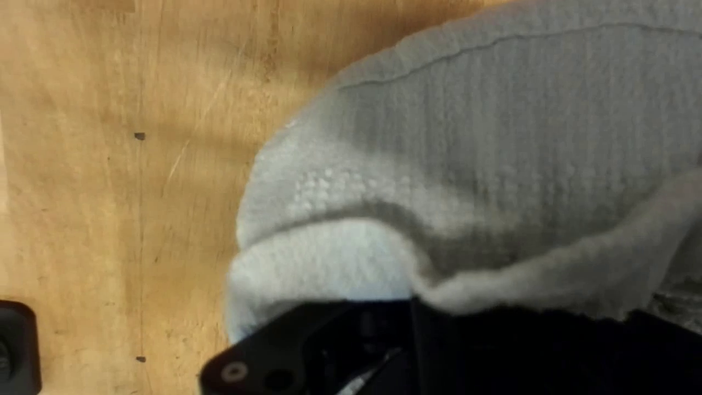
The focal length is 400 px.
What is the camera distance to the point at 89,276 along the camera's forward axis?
0.26m

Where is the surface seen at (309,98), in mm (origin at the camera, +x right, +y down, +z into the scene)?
(-24, -57, 228)

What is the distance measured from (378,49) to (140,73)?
0.13m

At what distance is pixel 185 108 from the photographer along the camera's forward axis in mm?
229

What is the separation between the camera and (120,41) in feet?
0.72

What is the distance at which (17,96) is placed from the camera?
0.743ft

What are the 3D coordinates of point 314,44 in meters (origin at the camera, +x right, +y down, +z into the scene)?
(-0.021, -0.085, 0.220)

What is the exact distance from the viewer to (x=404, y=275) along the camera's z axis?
10.7 cm

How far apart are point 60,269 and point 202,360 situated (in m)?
0.11

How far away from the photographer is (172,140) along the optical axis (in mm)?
234

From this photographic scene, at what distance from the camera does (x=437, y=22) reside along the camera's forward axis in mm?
217

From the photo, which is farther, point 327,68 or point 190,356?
point 190,356

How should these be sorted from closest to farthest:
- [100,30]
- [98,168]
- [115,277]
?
[100,30] < [98,168] < [115,277]

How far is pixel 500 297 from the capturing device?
103 millimetres

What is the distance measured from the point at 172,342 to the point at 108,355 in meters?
0.05

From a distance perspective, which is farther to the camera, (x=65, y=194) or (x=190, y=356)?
(x=190, y=356)

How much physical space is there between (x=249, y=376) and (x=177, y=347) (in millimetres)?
222

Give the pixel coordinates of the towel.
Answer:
(493,132)
